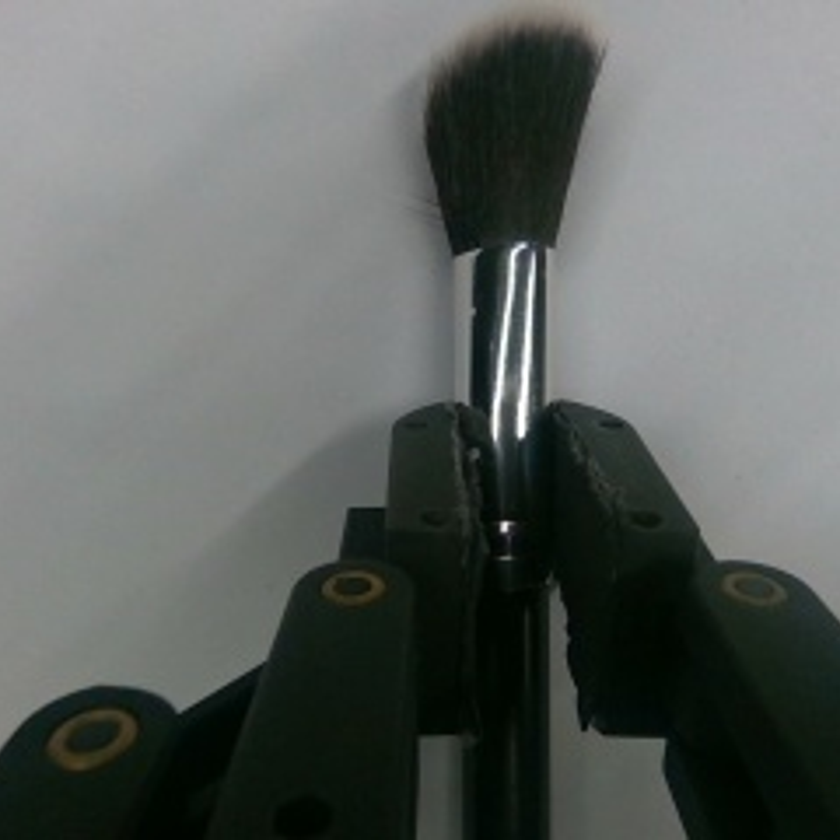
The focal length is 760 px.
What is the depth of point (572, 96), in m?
0.098
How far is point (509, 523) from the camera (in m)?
0.089
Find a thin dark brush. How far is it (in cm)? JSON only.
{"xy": [516, 78], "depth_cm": 9.3}
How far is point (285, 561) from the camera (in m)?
0.115
